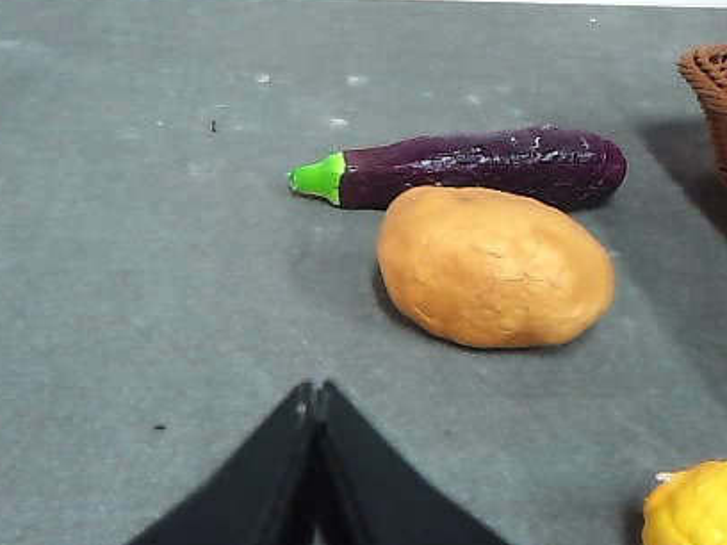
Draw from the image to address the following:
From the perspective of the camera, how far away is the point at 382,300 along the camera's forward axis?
1.158ft

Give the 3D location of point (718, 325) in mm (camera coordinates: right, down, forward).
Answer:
(152, 22, 359)

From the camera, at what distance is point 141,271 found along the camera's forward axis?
1.162 feet

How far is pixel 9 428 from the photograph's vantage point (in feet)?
0.897

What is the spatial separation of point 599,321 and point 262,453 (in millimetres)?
275

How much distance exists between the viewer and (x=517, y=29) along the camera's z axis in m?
0.679

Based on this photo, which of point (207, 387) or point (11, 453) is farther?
point (207, 387)

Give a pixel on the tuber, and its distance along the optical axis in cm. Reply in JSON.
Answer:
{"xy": [494, 266], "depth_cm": 30.1}

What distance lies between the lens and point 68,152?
441 millimetres

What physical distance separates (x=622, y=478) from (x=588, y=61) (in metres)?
0.420

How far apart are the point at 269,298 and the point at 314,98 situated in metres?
0.224

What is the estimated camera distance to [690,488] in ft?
0.770

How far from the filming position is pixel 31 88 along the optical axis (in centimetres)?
50.7

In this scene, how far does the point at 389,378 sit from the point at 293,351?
39 millimetres

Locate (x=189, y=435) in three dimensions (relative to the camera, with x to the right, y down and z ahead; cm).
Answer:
(-6.0, 5.6, 27.8)

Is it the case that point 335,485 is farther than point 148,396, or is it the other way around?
point 148,396

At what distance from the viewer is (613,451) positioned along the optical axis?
11.45 inches

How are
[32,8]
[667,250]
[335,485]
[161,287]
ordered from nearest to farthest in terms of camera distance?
[335,485] < [161,287] < [667,250] < [32,8]
